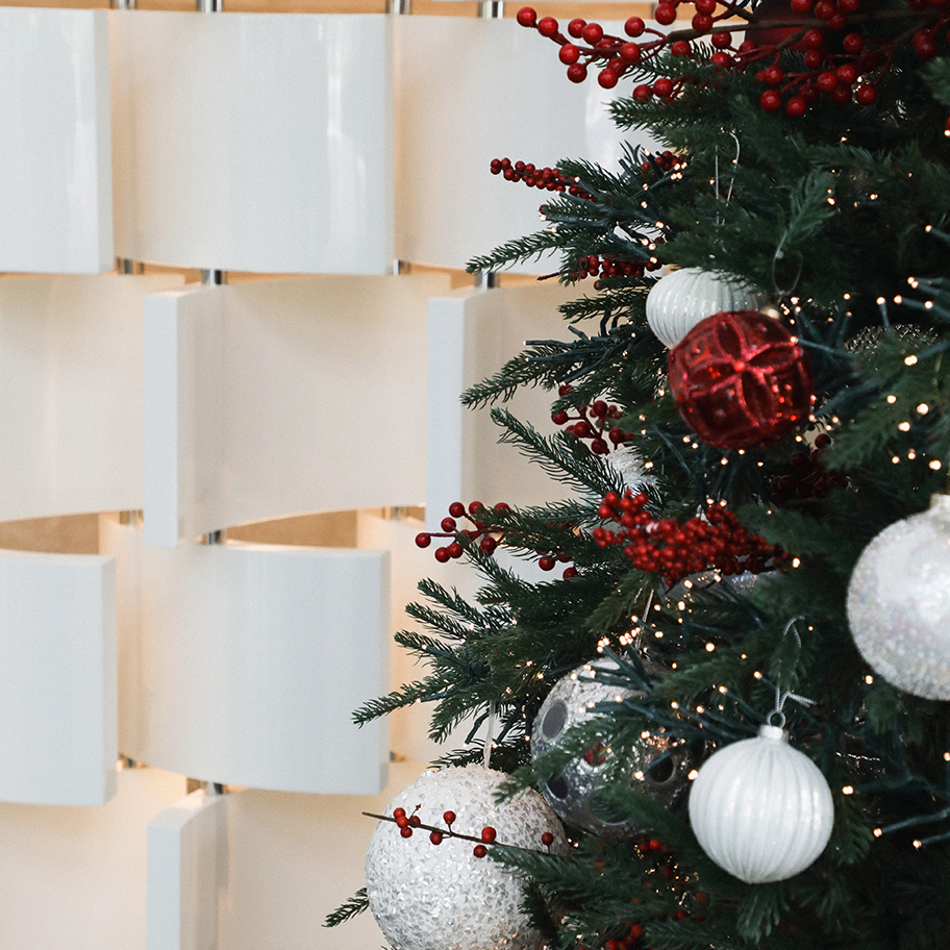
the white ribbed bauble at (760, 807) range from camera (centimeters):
95
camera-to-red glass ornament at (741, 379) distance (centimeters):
99
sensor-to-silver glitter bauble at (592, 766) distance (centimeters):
108
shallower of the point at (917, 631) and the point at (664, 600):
point at (917, 631)
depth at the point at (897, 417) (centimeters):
91
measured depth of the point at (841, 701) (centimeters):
106
